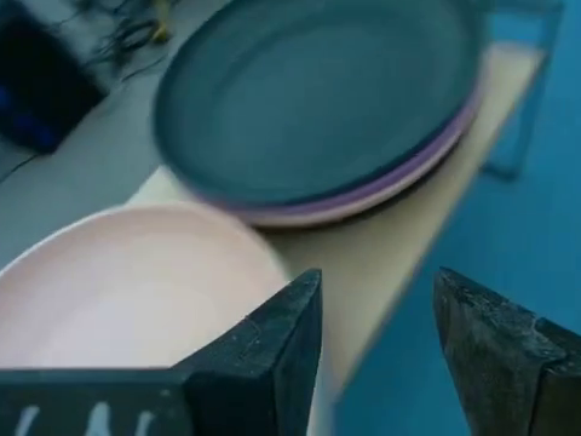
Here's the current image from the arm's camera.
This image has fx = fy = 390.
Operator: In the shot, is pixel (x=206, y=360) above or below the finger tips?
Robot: below
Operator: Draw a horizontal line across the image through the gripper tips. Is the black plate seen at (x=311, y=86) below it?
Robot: no
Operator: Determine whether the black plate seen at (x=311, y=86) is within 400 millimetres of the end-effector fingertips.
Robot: yes
